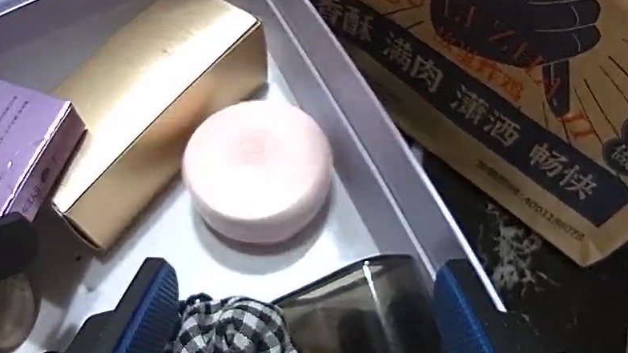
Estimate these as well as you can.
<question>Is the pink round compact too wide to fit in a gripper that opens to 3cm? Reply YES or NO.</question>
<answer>YES</answer>
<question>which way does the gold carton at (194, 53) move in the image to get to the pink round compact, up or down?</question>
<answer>down</answer>
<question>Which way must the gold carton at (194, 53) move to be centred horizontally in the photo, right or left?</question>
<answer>right</answer>
